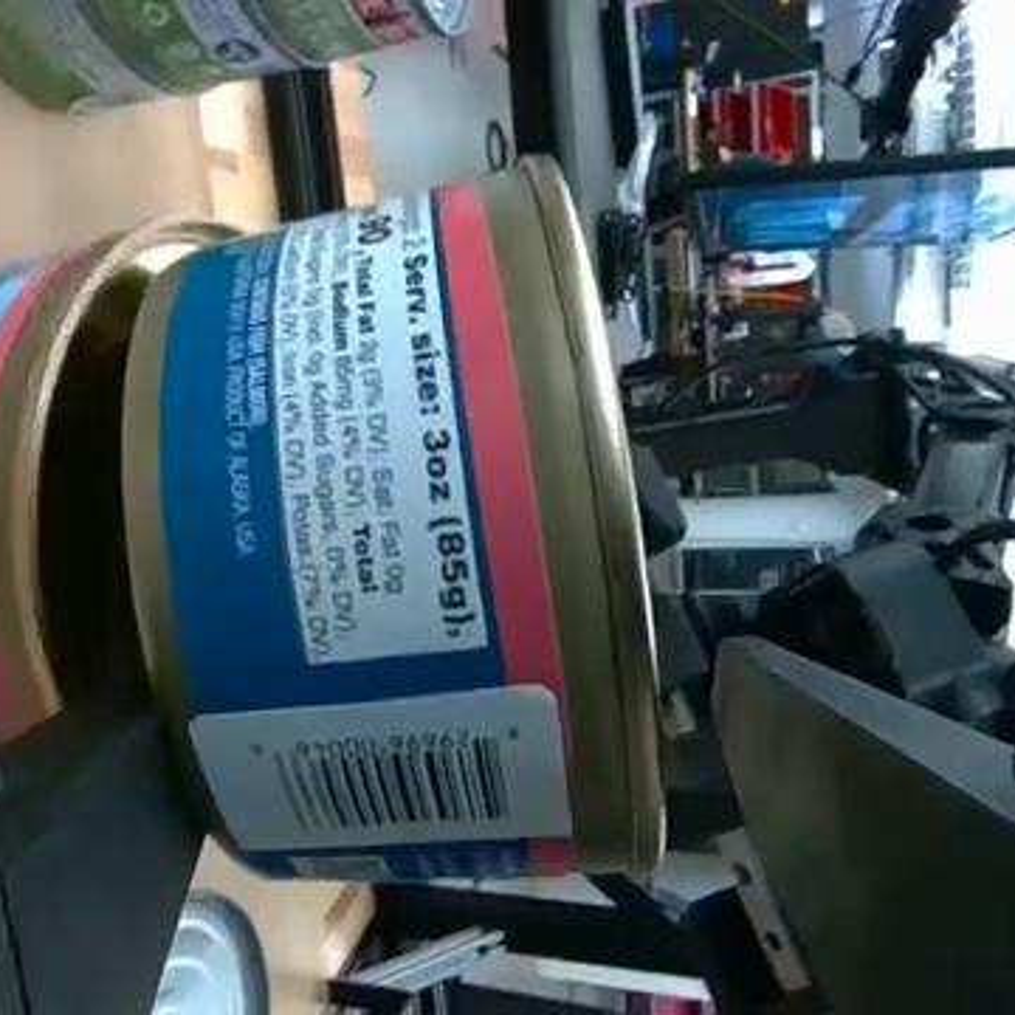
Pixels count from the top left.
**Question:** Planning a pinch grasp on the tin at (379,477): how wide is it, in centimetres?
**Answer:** About 4.7 cm across.

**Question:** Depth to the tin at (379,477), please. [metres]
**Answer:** Approximately 0.082 m.

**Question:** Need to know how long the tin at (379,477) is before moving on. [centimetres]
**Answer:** Roughly 7.1 cm at its longest.

